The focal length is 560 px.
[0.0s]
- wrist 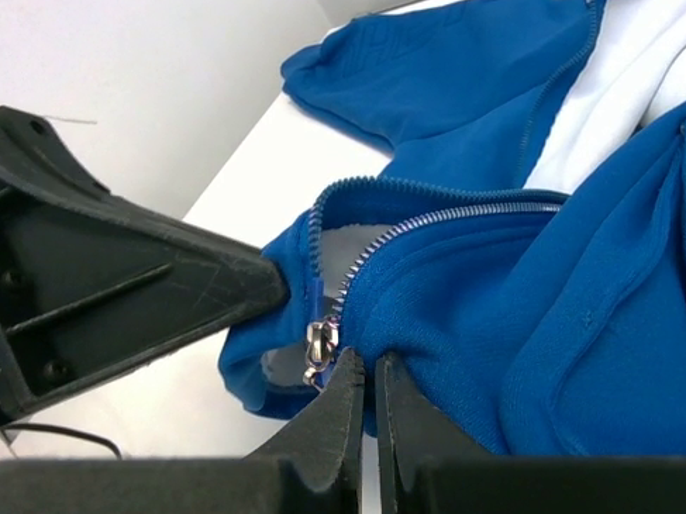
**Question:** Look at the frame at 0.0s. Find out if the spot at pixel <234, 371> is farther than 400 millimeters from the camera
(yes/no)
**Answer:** no

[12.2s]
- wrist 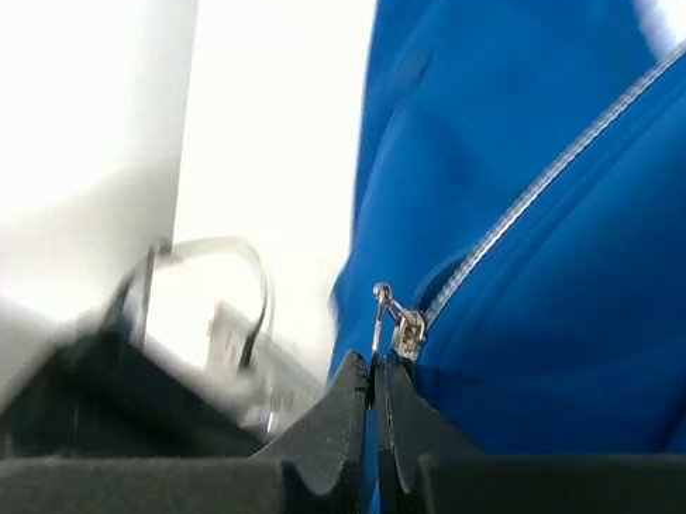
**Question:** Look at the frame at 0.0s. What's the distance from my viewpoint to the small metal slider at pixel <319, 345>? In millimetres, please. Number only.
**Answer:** 155

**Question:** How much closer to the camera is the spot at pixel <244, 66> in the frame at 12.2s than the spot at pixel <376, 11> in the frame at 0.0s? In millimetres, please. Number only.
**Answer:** 367

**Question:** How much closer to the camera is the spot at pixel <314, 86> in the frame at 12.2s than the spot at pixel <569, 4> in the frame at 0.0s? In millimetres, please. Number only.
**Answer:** 62

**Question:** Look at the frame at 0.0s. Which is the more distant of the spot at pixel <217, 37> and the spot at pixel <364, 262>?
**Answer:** spot at pixel <217, 37>

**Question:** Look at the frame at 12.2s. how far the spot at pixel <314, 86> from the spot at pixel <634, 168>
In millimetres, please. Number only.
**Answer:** 307

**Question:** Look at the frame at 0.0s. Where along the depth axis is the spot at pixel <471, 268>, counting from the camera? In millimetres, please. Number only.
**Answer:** 174

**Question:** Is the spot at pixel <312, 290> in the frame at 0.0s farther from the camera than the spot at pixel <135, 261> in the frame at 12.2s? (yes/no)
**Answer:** no

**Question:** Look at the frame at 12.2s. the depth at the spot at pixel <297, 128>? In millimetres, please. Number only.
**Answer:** 430

